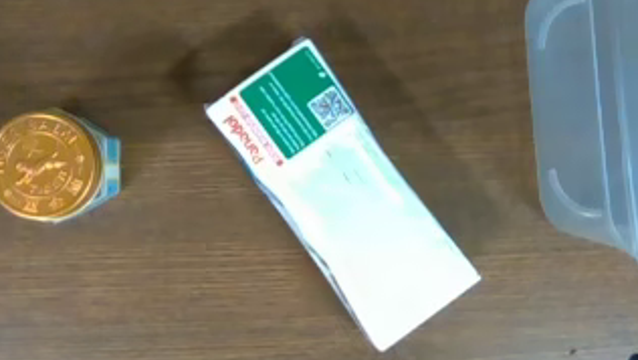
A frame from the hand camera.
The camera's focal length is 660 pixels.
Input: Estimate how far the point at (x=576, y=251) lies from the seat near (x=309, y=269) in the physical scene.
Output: seat not visible
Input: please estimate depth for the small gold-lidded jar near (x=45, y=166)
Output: approximately 0.231 m
